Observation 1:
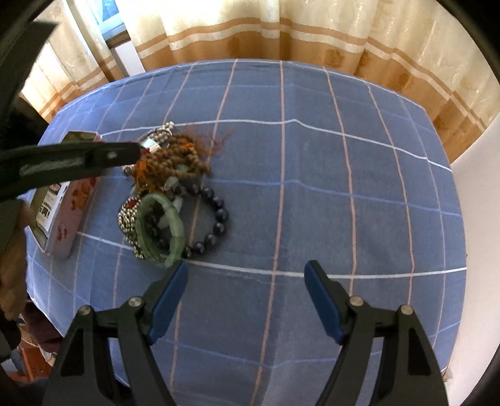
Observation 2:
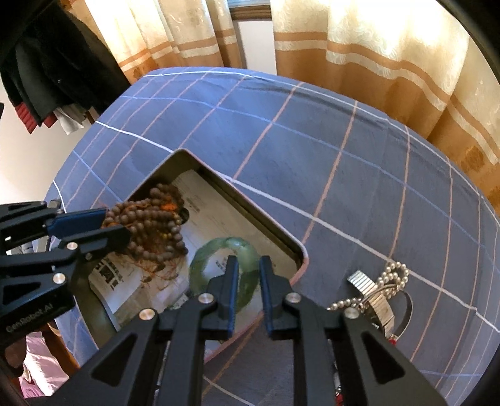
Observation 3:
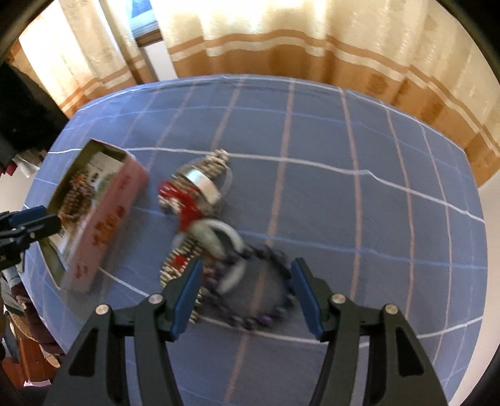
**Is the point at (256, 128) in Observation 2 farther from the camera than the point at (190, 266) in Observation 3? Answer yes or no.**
Yes.

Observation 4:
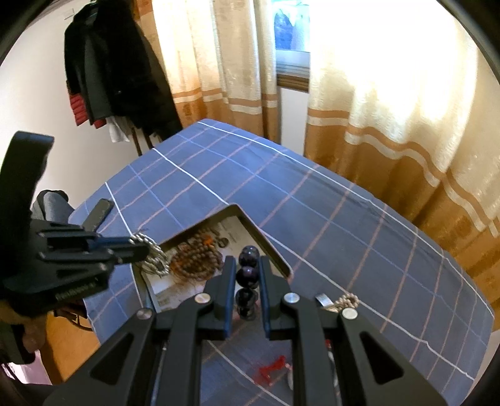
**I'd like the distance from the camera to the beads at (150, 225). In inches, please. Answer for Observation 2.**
About 5.8 inches.

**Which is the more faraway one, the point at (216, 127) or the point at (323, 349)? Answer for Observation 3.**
The point at (216, 127).

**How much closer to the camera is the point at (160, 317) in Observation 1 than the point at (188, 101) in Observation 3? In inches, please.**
8.6 inches.

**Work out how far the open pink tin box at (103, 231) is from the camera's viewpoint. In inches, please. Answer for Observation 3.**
About 7.3 inches.

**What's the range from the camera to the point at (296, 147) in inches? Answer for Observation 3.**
About 8.6 inches.

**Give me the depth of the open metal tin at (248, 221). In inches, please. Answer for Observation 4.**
About 11.7 inches.

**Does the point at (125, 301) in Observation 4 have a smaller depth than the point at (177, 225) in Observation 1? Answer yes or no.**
No.

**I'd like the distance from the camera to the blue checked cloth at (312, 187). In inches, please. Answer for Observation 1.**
About 7.9 inches.

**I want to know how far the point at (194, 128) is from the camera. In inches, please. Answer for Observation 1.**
About 9.6 inches.

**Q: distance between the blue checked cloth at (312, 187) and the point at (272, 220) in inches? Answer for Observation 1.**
About 2.3 inches.

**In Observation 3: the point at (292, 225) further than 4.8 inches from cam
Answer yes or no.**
Yes.

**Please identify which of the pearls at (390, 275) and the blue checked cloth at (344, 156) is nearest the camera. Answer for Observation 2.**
The pearls.

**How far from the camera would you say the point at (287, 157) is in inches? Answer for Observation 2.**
About 7.7 inches.

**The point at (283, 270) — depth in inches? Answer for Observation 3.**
About 6.6 inches.

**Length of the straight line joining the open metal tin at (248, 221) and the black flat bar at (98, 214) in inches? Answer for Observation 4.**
About 15.1 inches.

